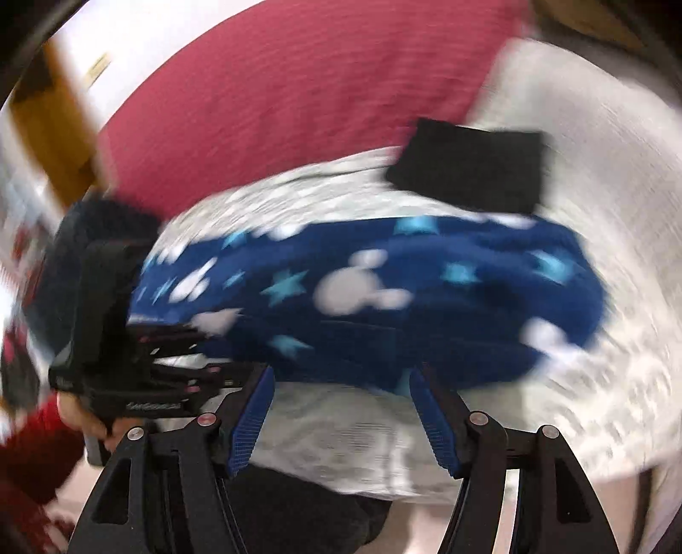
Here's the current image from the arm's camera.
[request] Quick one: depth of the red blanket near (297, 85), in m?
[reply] 0.433 m
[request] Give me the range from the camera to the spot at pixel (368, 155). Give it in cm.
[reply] 51.9 cm
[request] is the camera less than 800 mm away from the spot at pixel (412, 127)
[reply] Yes
